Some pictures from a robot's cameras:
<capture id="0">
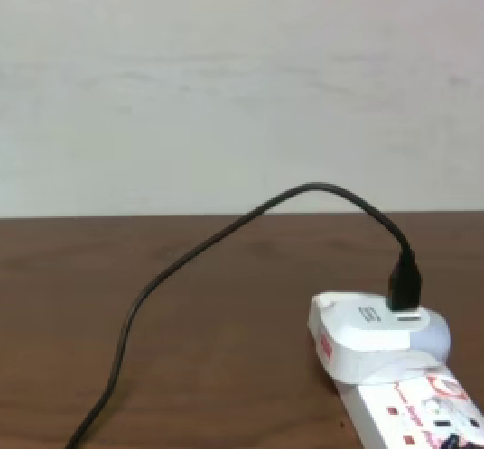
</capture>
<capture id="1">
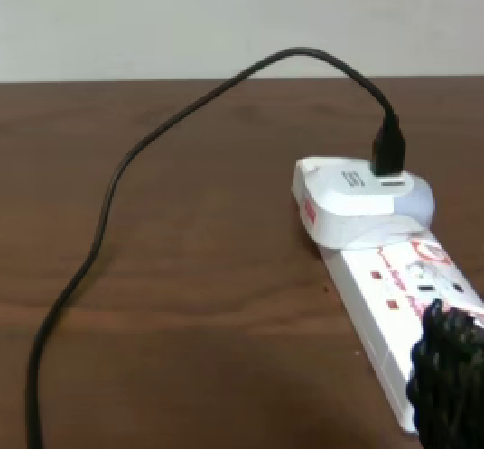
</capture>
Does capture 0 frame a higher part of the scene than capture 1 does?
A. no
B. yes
B

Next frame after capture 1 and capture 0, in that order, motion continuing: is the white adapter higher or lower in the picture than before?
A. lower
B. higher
A

